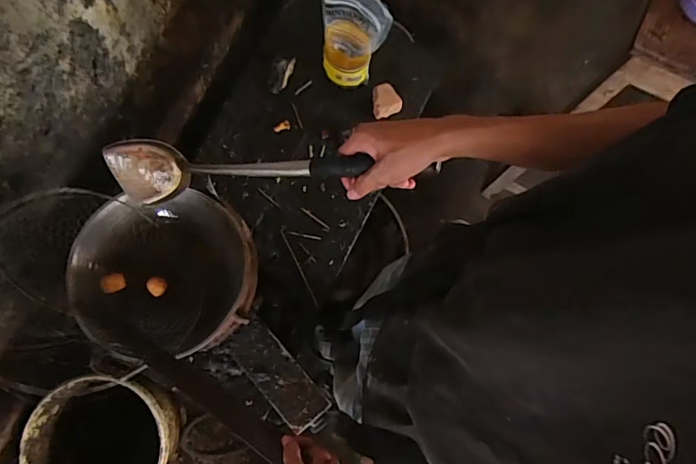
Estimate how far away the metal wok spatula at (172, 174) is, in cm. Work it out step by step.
Edges: (105, 165), (372, 165)
Real span: about 35.9 cm
Span in the image = 372 - 105 = 267 px
Focal length: about 480 px
Depth = focal length * real span / span in the image = 480 * 35.9 / 267 = 64.5 cm
